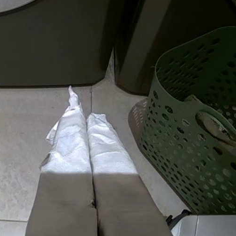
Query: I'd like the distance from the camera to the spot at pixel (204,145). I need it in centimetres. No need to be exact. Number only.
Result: 59
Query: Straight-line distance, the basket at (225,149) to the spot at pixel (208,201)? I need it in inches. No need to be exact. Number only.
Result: 8
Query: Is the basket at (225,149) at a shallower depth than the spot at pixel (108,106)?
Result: yes
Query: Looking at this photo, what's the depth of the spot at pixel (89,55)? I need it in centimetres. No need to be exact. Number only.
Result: 80
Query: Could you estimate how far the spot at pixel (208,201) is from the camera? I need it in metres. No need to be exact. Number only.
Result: 0.71
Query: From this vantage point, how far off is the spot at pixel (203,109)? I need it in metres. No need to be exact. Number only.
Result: 0.54
